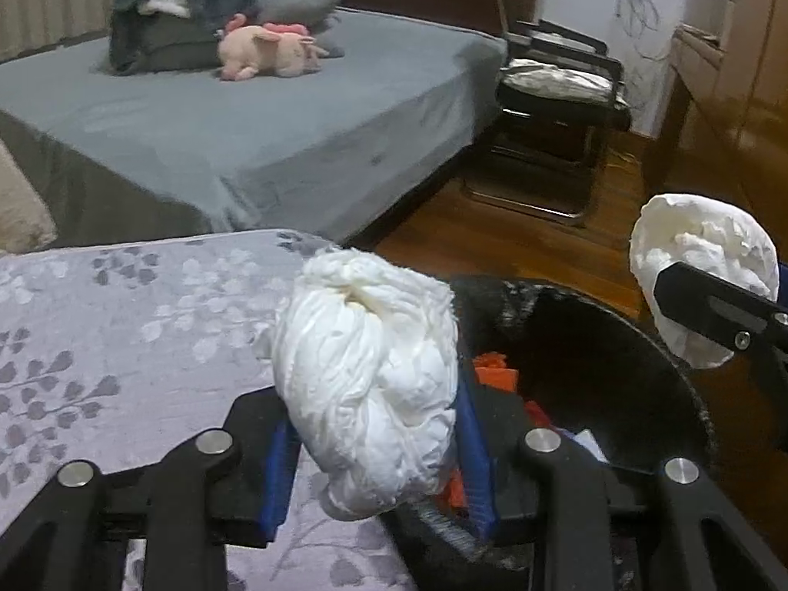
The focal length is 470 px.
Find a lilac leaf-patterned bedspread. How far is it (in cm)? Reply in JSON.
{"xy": [109, 353], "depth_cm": 38.4}
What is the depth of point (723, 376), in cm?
52.6
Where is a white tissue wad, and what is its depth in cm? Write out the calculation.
Location: (366, 332)
Opposite edges: (275, 385), (457, 385)
Size in pixels = 457 - 275 = 182 px
True size ~ 3.8 cm
Distance = focal length * true size / size in pixels = 470 * 3.8 / 182 = 9.8 cm
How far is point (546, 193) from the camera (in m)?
1.770
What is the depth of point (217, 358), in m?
0.396
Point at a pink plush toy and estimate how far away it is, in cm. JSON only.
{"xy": [251, 51], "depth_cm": 124.3}
